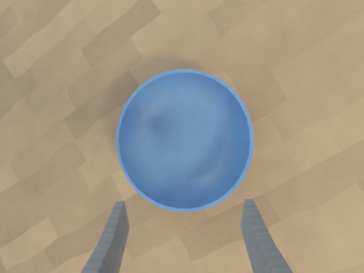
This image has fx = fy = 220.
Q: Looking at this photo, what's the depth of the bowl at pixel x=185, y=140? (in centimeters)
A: 21.8 centimeters.
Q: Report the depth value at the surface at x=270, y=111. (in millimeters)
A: 201 millimeters.
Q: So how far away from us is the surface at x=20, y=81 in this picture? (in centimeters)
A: 28.3 centimeters.
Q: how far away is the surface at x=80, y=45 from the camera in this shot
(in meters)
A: 0.259 meters.
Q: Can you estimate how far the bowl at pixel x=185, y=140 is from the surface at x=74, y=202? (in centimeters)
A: 15.4 centimeters.
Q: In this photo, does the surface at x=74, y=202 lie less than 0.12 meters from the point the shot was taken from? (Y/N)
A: N.
